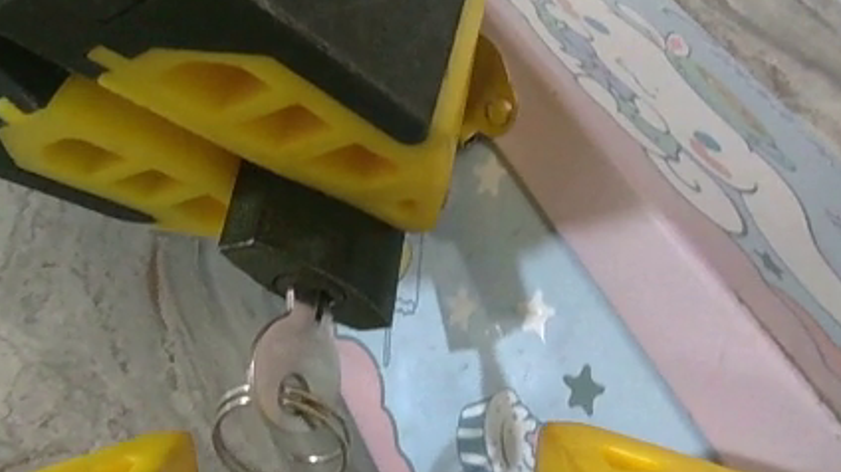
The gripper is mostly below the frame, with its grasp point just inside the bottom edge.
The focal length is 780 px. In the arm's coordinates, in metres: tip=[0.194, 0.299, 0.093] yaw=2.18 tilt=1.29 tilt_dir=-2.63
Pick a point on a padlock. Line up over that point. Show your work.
Padlock: pixel (312, 256)
Where the gripper would land: below the image
Error right in the image ≈ -0.009 m
Error up in the image ≈ 0.027 m
Image right, in the arm's axes = (cos(yaw), sin(yaw)) = (cos(2.18), sin(2.18)) = (-0.572, 0.820)
Image up, in the arm's axes = (-sin(yaw), cos(yaw)) = (-0.820, -0.572)
Move = error right * image right + error up * image up = -0.009 * (-0.572, 0.820) + 0.027 * (-0.820, -0.572) = (-0.017, -0.023) m
New position = tip + move = (0.194, 0.299) + (-0.017, -0.023) = (0.177, 0.276) m
Length of the move = sqrt((-0.017)^2 + (-0.023)^2) = 0.029 m
Lined up before moving (within 0.02 m)? 0.029 >= 0.02, so no
